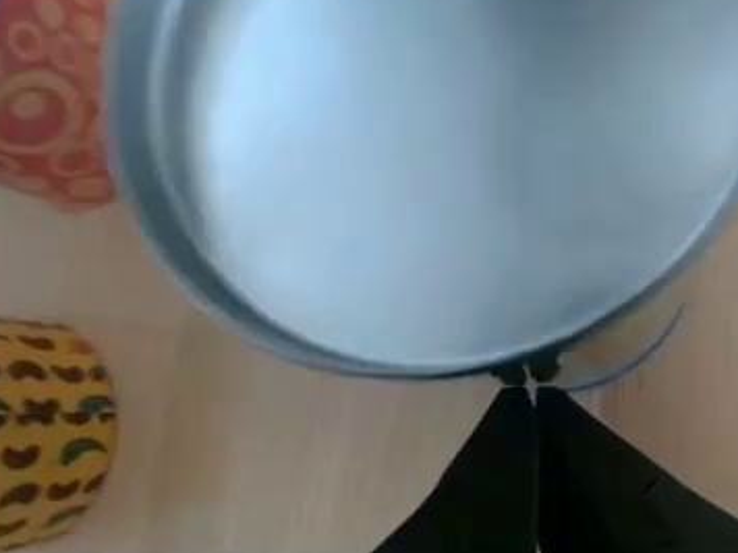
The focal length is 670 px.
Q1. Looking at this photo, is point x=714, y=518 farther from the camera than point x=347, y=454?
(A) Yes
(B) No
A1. (B)

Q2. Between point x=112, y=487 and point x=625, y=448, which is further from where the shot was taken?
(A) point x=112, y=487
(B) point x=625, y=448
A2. (A)

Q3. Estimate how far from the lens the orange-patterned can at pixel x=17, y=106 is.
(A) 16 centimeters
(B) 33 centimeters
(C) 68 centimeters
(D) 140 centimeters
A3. (A)

